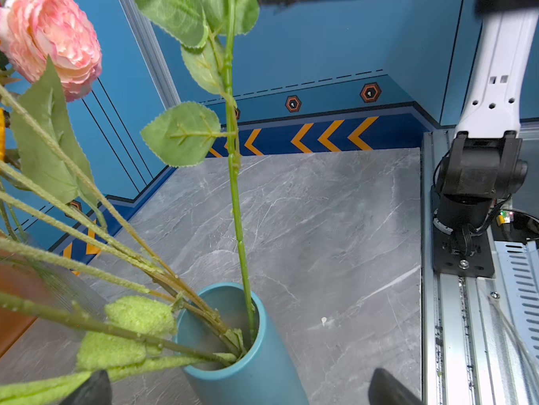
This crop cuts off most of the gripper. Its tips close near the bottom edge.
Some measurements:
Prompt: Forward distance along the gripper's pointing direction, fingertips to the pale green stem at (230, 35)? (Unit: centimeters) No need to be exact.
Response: 11

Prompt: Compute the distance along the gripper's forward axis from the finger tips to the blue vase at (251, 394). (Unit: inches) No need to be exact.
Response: 2

